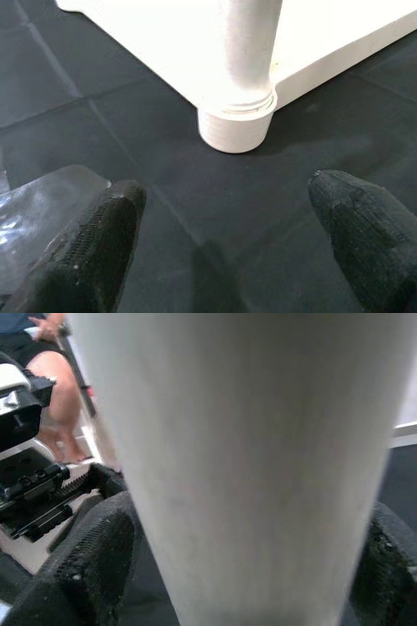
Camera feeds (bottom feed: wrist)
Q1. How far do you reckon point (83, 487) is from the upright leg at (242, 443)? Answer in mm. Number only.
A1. 205

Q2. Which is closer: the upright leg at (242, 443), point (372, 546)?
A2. upright leg at (242, 443)

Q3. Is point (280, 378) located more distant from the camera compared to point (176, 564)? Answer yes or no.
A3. no

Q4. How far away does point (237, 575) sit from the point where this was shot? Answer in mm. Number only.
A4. 58

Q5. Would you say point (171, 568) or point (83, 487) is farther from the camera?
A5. point (83, 487)

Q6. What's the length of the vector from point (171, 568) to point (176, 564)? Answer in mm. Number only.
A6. 3

